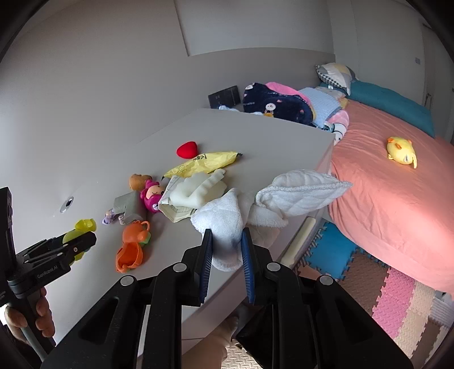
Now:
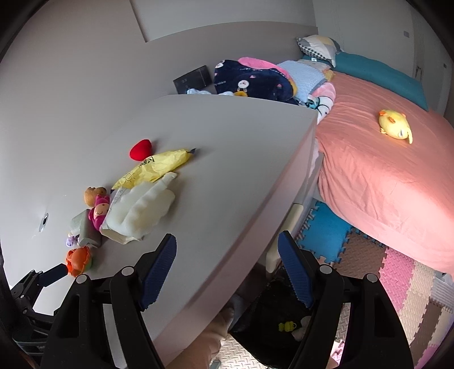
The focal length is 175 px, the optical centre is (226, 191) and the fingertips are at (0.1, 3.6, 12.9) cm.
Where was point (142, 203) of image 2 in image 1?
[209, 184]
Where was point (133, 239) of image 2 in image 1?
[187, 216]
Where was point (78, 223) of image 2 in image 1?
[124, 201]
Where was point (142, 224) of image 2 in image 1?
[207, 199]
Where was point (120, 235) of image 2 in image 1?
[174, 212]
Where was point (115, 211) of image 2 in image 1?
[180, 188]
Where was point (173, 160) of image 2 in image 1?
[225, 159]
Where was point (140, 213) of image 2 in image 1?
[208, 190]
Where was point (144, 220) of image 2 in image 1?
[209, 197]
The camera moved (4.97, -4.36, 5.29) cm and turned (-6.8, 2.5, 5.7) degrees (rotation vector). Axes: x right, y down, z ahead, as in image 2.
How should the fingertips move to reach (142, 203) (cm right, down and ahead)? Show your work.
In image 1: (209, 184)
Lens distortion: too large to triangulate
Estimated depth ≈ 16.0 cm
Right of the camera ≈ -8.4 cm
Down from the camera ≈ 1.3 cm
From the fingertips = (right, down, depth) - fingertips = (-8.4, 1.3, 16.0) - (0.1, 3.6, 12.9) = (-8.5, -2.3, 3.1) cm
Between the fingers? no
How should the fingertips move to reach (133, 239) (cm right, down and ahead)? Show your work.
In image 1: (187, 216)
Lens distortion: too large to triangulate
Estimated depth ≈ 17.4 cm
Right of the camera ≈ -10.7 cm
Down from the camera ≈ 5.5 cm
From the fingertips = (right, down, depth) - fingertips = (-10.7, 5.5, 17.4) - (0.1, 3.6, 12.9) = (-10.8, 1.9, 4.5) cm
Between the fingers? no
